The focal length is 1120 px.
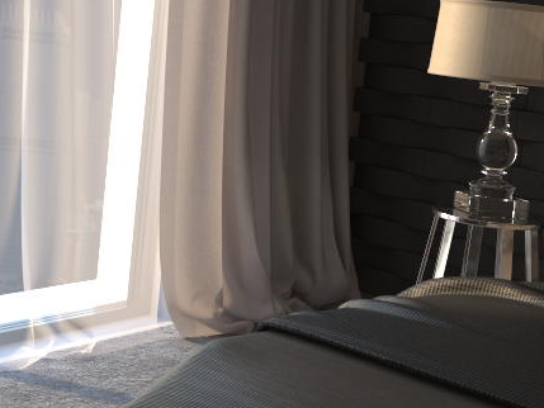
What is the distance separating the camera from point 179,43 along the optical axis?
378 cm

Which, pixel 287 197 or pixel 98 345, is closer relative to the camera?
pixel 98 345

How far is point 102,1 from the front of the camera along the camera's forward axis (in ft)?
11.5

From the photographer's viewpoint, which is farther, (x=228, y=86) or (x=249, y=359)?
(x=228, y=86)

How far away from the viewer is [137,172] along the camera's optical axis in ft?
12.5

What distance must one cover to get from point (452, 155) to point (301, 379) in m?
2.45

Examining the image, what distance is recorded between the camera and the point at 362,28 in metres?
4.49

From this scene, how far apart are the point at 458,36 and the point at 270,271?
142 centimetres

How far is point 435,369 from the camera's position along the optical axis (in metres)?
1.71

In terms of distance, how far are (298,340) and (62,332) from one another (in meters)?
1.85

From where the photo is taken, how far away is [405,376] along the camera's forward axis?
1738 millimetres

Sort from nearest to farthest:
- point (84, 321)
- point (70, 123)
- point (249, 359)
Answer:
point (249, 359), point (70, 123), point (84, 321)

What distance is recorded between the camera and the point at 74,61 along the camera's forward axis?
349cm

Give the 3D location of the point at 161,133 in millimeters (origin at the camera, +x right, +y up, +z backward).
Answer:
(-372, 241, -3844)

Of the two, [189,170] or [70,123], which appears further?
[189,170]

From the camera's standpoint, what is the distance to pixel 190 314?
4.02m

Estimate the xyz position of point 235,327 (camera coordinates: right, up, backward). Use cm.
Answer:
(-12, -43, -402)

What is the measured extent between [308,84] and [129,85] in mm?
778

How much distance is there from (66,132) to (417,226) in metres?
1.41

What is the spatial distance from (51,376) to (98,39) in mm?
1028

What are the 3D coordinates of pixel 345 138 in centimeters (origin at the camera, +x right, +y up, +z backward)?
(29, 26, -437)

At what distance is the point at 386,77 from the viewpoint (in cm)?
429

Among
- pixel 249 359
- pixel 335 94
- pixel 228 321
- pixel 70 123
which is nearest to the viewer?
pixel 249 359
